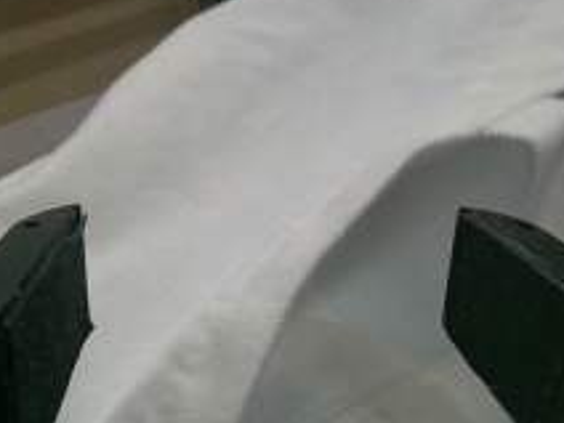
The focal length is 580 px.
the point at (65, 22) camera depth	159.1 cm
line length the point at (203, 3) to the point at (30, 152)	91.6 cm
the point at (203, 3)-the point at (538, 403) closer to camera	the point at (538, 403)
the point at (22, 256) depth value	8.1 cm
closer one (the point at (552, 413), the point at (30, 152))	the point at (552, 413)
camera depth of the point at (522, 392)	9.1 cm
